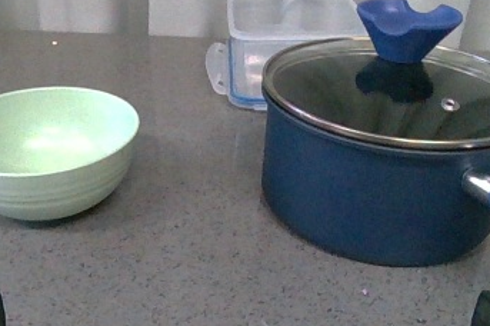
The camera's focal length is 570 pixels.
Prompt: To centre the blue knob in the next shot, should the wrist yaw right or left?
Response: right

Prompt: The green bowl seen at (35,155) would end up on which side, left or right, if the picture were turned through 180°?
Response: right

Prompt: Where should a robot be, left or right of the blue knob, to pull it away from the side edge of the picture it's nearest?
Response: left

